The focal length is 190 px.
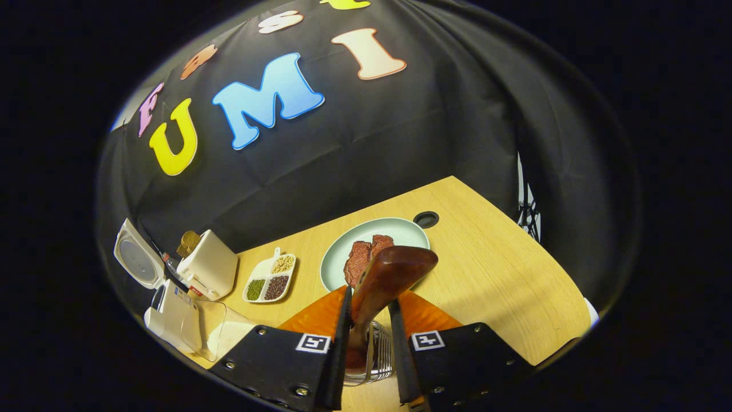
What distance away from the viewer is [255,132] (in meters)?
0.45

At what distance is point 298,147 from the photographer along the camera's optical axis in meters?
0.49

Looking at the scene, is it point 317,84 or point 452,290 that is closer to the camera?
point 452,290

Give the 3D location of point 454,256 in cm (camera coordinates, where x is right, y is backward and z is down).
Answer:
(14.4, -26.7, 8.5)

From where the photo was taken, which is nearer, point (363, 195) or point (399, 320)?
point (399, 320)

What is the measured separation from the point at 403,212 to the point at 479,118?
0.40 meters

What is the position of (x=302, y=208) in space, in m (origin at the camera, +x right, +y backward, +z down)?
(-0.210, -0.575, -0.008)

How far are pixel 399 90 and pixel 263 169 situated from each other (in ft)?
1.62

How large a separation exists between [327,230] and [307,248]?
2.88 inches

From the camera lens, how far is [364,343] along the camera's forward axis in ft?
0.37

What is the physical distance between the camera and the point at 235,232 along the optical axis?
0.58m

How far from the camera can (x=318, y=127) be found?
464mm

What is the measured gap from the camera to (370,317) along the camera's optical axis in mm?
101

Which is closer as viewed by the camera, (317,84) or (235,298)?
(235,298)

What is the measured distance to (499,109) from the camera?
35.4 cm

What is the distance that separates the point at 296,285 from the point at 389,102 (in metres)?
0.57

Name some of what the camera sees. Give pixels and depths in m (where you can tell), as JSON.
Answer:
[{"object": "wooden spoon", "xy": [389, 272], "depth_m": 0.072}, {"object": "pale green plate", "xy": [338, 257], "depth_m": 0.348}, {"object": "rice cup", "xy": [220, 337]}, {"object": "metal chopstick holder", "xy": [374, 357]}, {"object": "rice cooker", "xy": [166, 315]}]

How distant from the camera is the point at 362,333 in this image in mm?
110
